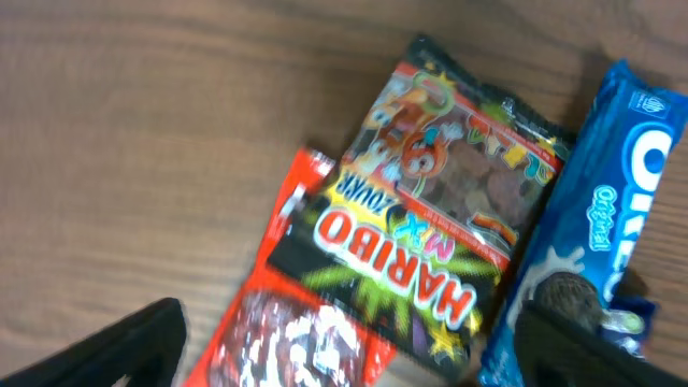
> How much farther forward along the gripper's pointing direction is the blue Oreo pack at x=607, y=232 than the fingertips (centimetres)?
7.3 centimetres
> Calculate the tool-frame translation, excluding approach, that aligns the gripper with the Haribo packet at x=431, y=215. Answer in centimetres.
right 4.7 centimetres / down 2.2 centimetres
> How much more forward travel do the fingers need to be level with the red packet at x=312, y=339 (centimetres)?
6.1 centimetres
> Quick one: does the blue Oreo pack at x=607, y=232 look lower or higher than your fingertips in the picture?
higher
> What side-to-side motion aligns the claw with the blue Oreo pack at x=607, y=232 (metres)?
right 0.129 metres
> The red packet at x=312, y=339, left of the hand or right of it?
left
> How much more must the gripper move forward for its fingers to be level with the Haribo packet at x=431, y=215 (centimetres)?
9.5 centimetres
